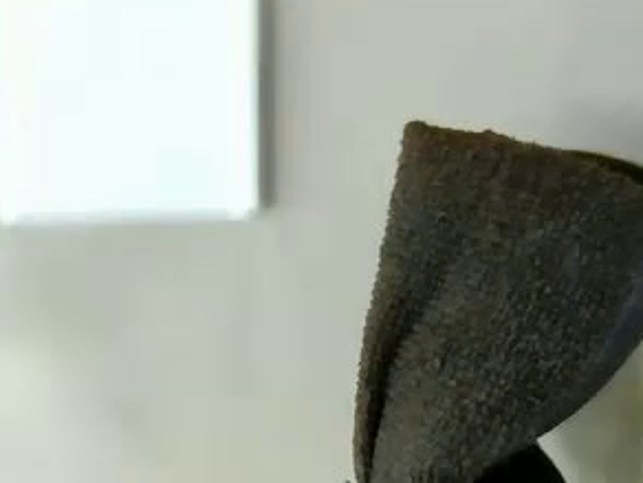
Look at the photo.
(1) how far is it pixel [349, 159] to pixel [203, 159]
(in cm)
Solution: 6.7 centimetres.
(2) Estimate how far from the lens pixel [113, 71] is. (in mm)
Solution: 342 millimetres.
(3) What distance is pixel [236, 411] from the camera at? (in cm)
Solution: 40.1 centimetres.
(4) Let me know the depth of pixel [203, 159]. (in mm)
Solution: 351 millimetres.
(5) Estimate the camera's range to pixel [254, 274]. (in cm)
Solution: 37.6 centimetres.
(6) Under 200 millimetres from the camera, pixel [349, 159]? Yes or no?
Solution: No.
